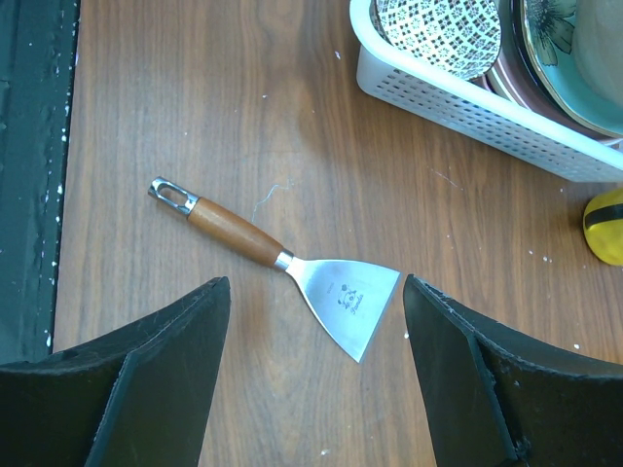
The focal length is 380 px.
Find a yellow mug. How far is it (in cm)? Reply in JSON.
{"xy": [604, 209], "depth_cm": 35.3}
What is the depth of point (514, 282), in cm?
38.6
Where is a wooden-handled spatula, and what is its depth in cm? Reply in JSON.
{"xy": [347, 294], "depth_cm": 33.7}
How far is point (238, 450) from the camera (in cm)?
29.9
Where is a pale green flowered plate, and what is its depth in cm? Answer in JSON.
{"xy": [548, 19], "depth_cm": 32.9}
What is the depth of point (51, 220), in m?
0.289
